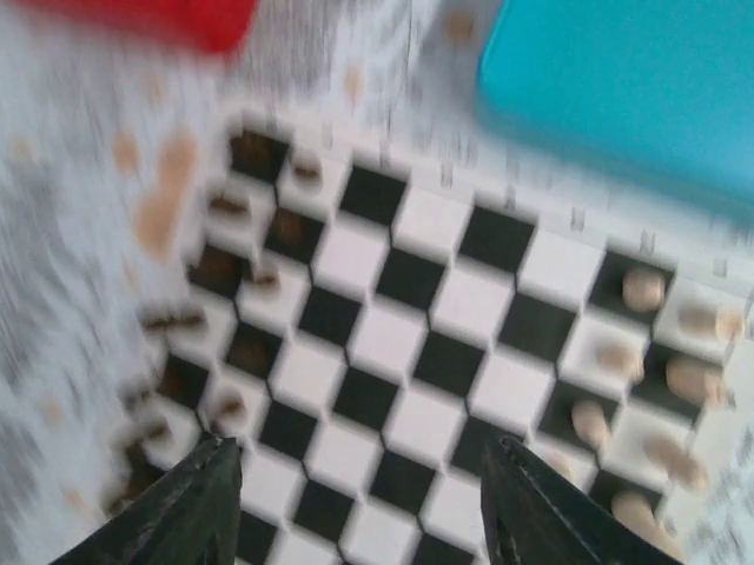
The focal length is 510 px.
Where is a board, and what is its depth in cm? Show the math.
Location: (404, 305)
Edges: (183, 308), (717, 477)
Span in pixels = sqrt((717 - 183)^2 + (477 - 308)^2) = 560 px
Physical span ≈ 31.4 cm
Depth = focal length * physical span / span in pixels = 510 * 31.4 / 560 = 28.6 cm
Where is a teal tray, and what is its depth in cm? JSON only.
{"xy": [657, 88], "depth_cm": 26.6}
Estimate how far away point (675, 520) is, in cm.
26.6
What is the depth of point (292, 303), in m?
0.31
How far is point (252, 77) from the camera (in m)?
0.31
